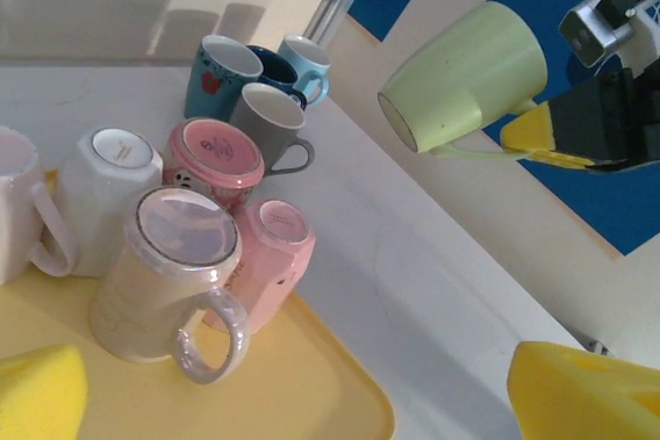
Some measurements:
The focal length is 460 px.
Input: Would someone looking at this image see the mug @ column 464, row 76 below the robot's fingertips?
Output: No.
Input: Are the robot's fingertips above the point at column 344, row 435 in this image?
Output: Yes.
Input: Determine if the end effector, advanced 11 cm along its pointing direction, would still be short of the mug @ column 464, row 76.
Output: yes
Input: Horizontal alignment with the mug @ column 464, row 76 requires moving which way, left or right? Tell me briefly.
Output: Relative to the gripper, the mug @ column 464, row 76 is on the right.
